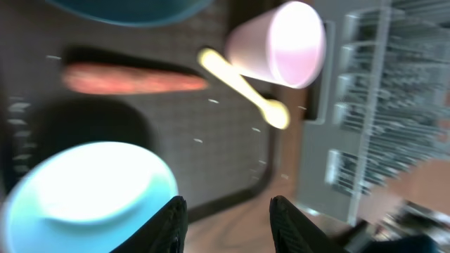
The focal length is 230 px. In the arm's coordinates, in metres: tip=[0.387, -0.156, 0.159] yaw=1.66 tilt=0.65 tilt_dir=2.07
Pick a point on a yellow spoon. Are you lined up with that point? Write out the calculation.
Yellow spoon: pixel (272, 108)
Going straight down, the gripper lands at: (131, 130)
Gap right in the picture ≈ 0.175 m
Gap up in the picture ≈ 0.012 m
Picture right, in the arm's axes = (cos(yaw), sin(yaw)) = (cos(1.66), sin(1.66)) = (-0.089, 0.996)
Picture up, in the arm's axes = (-sin(yaw), cos(yaw)) = (-0.996, -0.089)
Move = gap right * picture right + gap up * picture up = 0.175 * (-0.089, 0.996) + 0.012 * (-0.996, -0.089) = (-0.028, 0.173) m
Goal = tip + move = (0.387, -0.156) + (-0.028, 0.173) = (0.359, 0.017) m
Distance to move = sqrt((-0.028)^2 + 0.173^2) = 0.175 m
Lined up (within 0.02 m)? 0.175 >= 0.02, so no
